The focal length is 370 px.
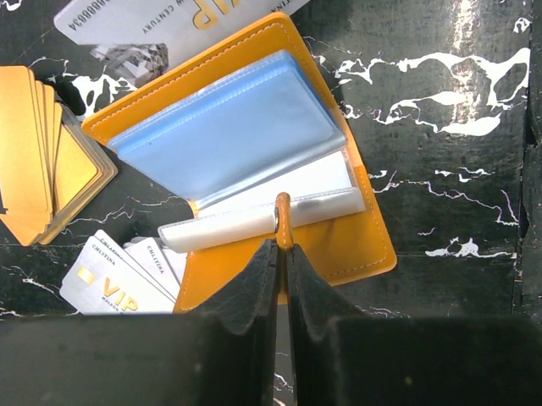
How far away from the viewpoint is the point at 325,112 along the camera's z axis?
0.16m

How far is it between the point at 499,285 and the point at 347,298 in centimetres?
8.1

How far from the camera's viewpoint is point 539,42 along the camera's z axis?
0.16 metres

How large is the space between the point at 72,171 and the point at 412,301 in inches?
8.48

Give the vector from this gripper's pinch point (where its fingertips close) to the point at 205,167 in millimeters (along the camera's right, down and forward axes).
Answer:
(-35, -36, 26)

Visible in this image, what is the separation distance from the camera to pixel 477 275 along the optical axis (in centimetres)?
19.0

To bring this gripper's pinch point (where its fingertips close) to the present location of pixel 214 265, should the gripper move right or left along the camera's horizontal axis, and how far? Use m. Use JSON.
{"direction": "left", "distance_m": 0.031}

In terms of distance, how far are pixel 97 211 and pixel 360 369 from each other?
0.817 feet

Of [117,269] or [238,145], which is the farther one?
[117,269]

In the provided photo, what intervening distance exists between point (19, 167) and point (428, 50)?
244 mm

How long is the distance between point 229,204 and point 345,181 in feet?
0.21

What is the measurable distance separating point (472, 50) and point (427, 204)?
3.04 inches

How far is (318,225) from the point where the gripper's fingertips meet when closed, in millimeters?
27

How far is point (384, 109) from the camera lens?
185 mm

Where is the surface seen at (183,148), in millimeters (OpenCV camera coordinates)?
(-38, -24, 162)

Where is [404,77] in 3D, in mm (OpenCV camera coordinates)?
(66, -62, 179)

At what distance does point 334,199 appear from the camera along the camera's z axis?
160 mm

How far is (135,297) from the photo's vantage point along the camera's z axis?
228mm

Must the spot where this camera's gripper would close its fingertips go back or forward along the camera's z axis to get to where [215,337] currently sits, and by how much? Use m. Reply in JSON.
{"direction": "back", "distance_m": 0.112}

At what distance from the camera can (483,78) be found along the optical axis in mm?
170

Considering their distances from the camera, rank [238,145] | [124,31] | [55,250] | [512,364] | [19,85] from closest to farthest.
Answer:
[512,364] < [124,31] < [238,145] < [19,85] < [55,250]

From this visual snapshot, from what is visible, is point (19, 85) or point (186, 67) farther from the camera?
point (19, 85)

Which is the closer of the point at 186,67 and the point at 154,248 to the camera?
the point at 186,67

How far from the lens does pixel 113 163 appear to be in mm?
235

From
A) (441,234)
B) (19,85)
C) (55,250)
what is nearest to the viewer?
(441,234)

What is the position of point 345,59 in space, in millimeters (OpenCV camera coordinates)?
(38, -73, 185)

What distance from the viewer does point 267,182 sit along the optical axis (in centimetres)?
19.0
